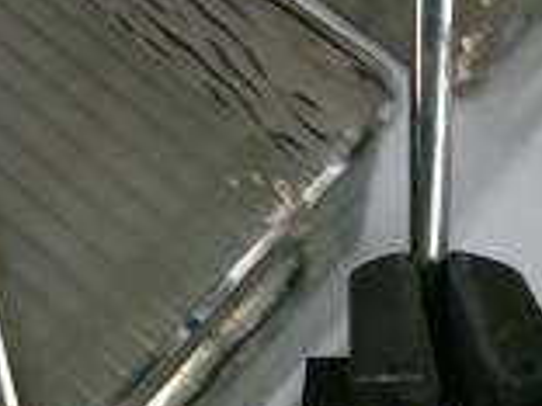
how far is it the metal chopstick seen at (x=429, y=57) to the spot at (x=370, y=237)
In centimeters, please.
It's about 14.6 centimeters.
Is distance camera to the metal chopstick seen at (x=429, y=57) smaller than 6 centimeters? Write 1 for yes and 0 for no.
0
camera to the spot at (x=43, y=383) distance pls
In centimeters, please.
It's roughly 21.4 centimeters from the lens.
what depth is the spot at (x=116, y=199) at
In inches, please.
The camera is 9.2 inches from the spot at (x=116, y=199).
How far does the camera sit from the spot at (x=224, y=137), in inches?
Roughly 9.4 inches from the viewpoint.
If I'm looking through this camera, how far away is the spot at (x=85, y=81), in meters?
I'd estimate 0.249 meters.
